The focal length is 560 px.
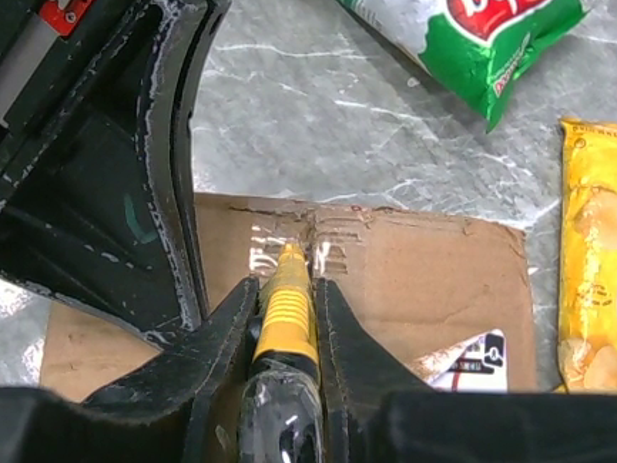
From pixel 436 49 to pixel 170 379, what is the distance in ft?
1.19

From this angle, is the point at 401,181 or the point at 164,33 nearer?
the point at 164,33

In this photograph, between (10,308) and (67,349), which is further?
(10,308)

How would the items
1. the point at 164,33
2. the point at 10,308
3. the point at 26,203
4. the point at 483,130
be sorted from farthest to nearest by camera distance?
the point at 483,130
the point at 10,308
the point at 26,203
the point at 164,33

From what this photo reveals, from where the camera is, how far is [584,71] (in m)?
0.48

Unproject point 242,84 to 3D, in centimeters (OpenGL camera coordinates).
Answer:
(-5.2, 11.6, -44.0)

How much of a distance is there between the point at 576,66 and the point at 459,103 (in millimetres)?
119

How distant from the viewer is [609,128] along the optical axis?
0.45m

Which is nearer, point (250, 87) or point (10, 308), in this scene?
point (10, 308)

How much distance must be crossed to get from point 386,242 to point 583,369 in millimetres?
245

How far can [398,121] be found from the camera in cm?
44.9

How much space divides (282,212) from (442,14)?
23.3cm

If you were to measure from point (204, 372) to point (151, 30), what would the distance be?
9.0cm

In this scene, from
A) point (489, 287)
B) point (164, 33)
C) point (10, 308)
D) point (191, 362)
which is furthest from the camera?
point (10, 308)

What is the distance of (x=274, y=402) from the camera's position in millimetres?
83

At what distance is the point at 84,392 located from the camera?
19.9cm

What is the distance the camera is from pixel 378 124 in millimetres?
446

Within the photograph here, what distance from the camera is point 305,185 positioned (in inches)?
16.74

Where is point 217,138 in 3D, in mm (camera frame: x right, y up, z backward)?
(-69, 71, -426)

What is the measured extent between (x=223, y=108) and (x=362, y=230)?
0.810ft

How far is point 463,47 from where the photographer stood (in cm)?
37.8

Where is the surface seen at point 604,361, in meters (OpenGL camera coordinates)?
(0.206, -0.090, -0.389)

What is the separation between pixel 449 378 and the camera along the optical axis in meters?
0.21
